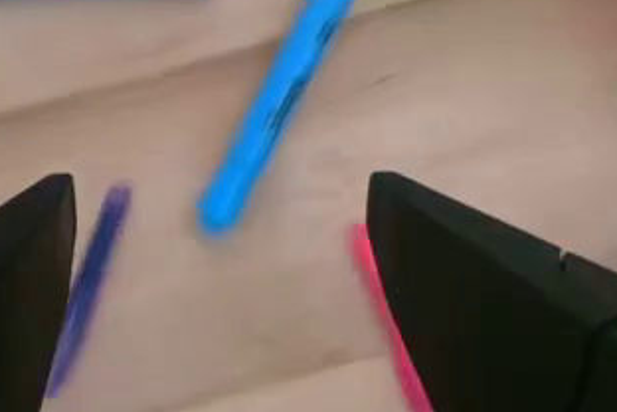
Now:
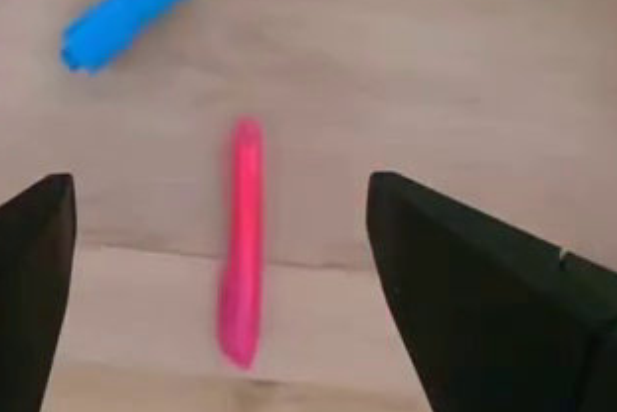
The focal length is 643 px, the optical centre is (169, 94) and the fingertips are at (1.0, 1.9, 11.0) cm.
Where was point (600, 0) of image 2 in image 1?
[553, 41]
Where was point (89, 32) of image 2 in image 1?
[219, 198]
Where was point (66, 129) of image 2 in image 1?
[224, 290]
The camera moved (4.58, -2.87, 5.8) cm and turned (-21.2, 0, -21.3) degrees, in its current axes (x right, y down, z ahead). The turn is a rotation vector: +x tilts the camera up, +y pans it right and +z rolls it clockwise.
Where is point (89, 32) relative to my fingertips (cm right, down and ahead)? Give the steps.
Match in image 1: (219, 198)
Lens distortion: small
Without the rotation = (219, 198) rotated by (21.2, 0, 21.3) degrees = (222, -26)
Parallax in x = 222 − 89 = 133 px
Pixels from centre = 222 − 169 = 53 px
Depth = (focal length × move right − pixels from centre × move ahead) ÷ parallax = (643 × 4.58 − 53 × 5.8) ÷ 133 = (2944.94 − 307.4) ÷ 133 = 2637.54 ÷ 133 = 19.8 cm
Right of the camera = (x − centre x) × depth ÷ focal length = (89 − 169) × 19.8 ÷ 643 = -2.5 cm
Down from the camera = (y − centre y) × depth ÷ focal length = (32 − 94) × 19.8 ÷ 643 = -1.9 cm
Offset = (right, down, depth) − fingertips = (-2.5, -1.9, 19.8) − (1.0, 1.9, 11.0) = (-3.5, -3.8, 8.8) cm
Between the fingers? no
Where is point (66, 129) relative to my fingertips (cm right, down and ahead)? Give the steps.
Match in image 1: (224, 290)
Lens distortion: small
Without the rotation = (224, 290) rotated by (21.2, 0, 21.3) degrees = (193, 58)
Parallax in x = 193 − 66 = 127 px
Pixels from centre = 193 − 169 = 24 px
Depth = (focal length × move right − pixels from centre × move ahead) ÷ parallax = (643 × 4.58 − 24 × 5.8) ÷ 127 = (2944.94 − 139.2) ÷ 127 = 2805.74 ÷ 127 = 22.1 cm
Right of the camera = (x − centre x) × depth ÷ focal length = (66 − 169) × 22.1 ÷ 643 = -3.5 cm
Down from the camera = (y − centre y) × depth ÷ focal length = (129 − 94) × 22.1 ÷ 643 = 1.2 cm
Offset = (right, down, depth) − fingertips = (-3.5, 1.2, 22.1) − (1.0, 1.9, 11.0) = (-4.5, -0.7, 11.1) cm
Between the fingers? no
